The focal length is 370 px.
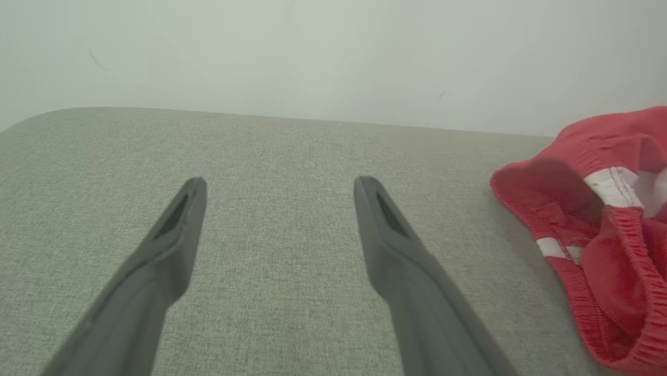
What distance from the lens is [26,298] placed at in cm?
19.4

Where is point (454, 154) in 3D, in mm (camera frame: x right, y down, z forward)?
(129, -37, 423)

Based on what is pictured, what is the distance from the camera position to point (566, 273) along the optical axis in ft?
0.896

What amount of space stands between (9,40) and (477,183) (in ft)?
2.327

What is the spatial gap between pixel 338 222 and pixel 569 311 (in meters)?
0.159

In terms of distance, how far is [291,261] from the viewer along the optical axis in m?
0.251

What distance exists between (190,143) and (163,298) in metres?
0.321

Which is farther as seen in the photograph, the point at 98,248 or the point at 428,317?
the point at 98,248

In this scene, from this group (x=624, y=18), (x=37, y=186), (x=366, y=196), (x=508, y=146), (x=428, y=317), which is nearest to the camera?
(x=428, y=317)

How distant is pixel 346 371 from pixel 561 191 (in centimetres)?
22.6

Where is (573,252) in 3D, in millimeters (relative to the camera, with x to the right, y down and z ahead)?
(174, 47, 294)

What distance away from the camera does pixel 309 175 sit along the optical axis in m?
0.340

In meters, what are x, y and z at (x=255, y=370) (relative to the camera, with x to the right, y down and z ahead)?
(-0.041, 0.097, 0.192)

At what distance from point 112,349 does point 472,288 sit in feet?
0.795

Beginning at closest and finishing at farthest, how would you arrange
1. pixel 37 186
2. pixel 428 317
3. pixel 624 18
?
pixel 428 317, pixel 37 186, pixel 624 18

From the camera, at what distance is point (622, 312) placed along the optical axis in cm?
22.0

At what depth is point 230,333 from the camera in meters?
0.203

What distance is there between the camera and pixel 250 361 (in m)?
0.195

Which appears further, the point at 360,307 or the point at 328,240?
the point at 328,240

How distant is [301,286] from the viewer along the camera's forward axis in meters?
0.236

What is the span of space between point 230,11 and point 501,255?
0.498m

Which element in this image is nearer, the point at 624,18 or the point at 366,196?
the point at 366,196

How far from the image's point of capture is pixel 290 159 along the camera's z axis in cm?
36.0
